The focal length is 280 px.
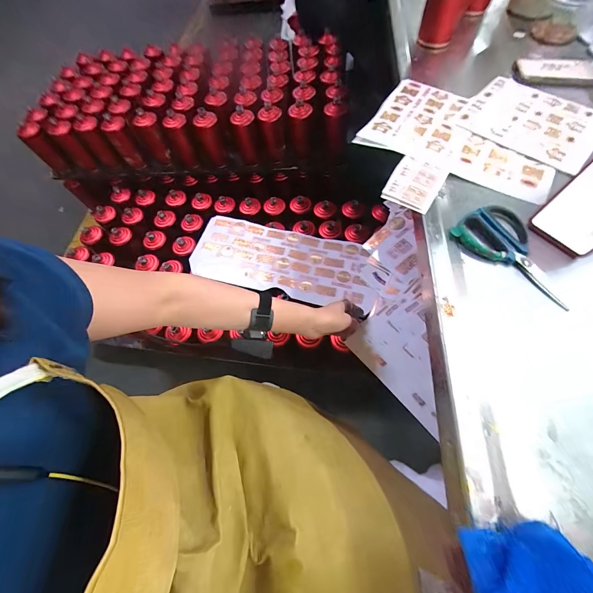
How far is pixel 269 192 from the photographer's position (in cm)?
117.2

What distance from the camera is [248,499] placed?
0.332 meters

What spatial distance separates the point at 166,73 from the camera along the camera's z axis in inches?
43.38

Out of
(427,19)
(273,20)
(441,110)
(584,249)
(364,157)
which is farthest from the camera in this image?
(273,20)

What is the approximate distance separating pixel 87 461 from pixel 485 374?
1.214 feet

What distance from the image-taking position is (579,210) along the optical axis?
34.5 cm

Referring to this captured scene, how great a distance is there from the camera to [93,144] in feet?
3.311

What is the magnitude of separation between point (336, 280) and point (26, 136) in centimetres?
123.7

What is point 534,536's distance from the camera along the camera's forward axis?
22.4 cm

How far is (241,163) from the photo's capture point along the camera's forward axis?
1.094 meters

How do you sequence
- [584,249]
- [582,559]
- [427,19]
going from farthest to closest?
[427,19] → [584,249] → [582,559]

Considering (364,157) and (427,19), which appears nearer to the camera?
(427,19)

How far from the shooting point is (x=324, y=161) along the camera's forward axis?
3.534 ft

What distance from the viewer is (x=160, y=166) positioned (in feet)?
3.738

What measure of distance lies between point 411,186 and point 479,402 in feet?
1.031

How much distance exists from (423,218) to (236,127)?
826mm

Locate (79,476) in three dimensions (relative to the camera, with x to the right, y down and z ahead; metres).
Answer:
(-0.136, 0.113, 0.176)

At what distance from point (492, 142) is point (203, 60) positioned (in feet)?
3.475

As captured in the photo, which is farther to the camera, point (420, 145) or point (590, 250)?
point (420, 145)

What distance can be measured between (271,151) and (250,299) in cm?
84.1

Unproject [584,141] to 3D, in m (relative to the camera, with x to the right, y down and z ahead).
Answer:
(0.490, -0.264, 0.476)

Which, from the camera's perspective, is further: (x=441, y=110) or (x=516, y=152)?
(x=441, y=110)

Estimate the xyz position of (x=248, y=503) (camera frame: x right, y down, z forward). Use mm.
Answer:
(-57, 244, 330)
